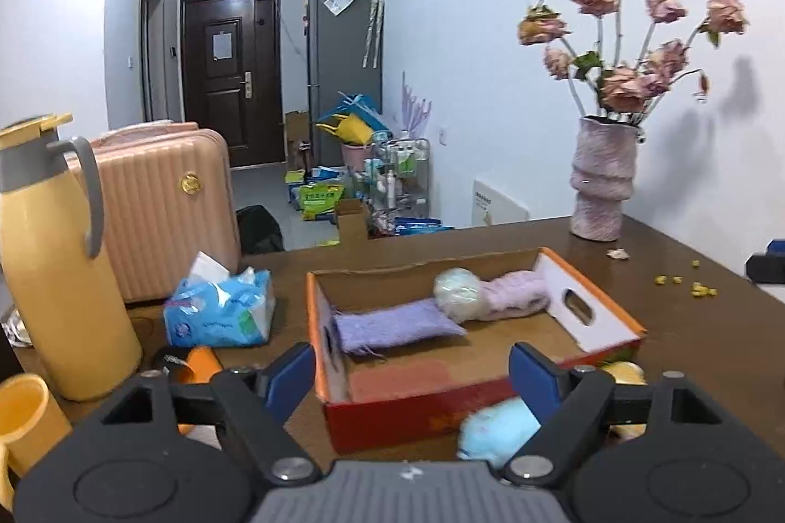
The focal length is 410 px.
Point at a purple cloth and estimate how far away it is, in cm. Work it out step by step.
Location: (393, 329)
Edge pixels: (338, 336), (453, 321)
Apparent size = sqrt((453 - 338)**2 + (336 - 321)**2) = 116 px
Physical size ~ 13.2 cm
Distance from the camera = focal length * physical size / apparent size = 410 * 13.2 / 116 = 46.7 cm
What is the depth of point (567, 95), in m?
1.084
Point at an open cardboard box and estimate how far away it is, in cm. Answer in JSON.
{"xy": [415, 273], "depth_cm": 52.1}
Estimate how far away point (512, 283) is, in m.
0.522
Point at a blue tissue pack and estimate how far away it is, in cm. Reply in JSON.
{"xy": [218, 310], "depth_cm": 44.3}
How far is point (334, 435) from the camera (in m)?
0.309
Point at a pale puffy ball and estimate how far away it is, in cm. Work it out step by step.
Location: (459, 291)
Edge pixels: (435, 301), (482, 289)
Apparent size = sqrt((482 - 435)**2 + (301 - 289)**2) = 49 px
Physical size ~ 5.6 cm
Distance from the camera = focal length * physical size / apparent size = 410 * 5.6 / 49 = 46.9 cm
